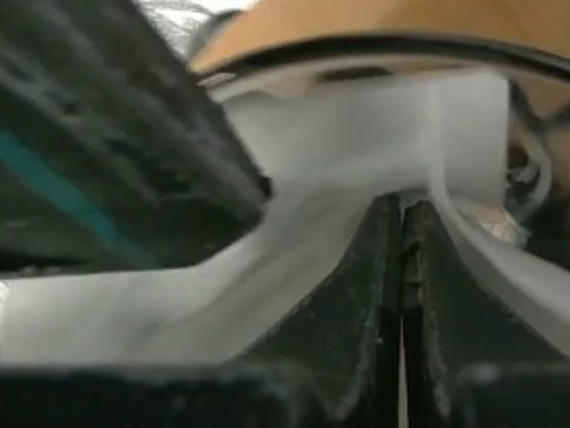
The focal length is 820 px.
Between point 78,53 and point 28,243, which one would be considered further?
point 28,243

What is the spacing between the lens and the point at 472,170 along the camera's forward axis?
5.08 inches

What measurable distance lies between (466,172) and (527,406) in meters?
0.099

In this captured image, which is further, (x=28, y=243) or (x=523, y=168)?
(x=523, y=168)

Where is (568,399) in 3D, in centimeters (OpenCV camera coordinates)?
(1.1, 0.8, 3.3)

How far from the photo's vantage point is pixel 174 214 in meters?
0.062

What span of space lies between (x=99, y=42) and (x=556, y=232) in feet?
0.361

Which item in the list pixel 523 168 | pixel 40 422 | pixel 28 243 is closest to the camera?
pixel 40 422

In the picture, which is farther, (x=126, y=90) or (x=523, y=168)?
(x=523, y=168)

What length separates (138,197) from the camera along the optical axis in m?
0.058

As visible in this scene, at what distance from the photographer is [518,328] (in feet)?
0.272

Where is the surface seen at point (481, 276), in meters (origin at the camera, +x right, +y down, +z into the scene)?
(0.024, 0.008, 0.098)

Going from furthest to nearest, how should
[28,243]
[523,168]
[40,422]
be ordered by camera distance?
[523,168] > [28,243] > [40,422]

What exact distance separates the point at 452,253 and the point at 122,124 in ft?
0.216

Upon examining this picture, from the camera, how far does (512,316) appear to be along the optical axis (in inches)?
3.32

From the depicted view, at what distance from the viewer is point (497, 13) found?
0.417 feet

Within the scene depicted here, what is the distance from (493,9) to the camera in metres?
0.127

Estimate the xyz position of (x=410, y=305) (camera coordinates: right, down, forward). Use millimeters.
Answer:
(15, 11, 98)

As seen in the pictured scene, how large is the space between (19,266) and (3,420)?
0.105 feet

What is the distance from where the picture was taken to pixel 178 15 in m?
0.260

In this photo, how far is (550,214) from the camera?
0.445 ft

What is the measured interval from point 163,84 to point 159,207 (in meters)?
0.012
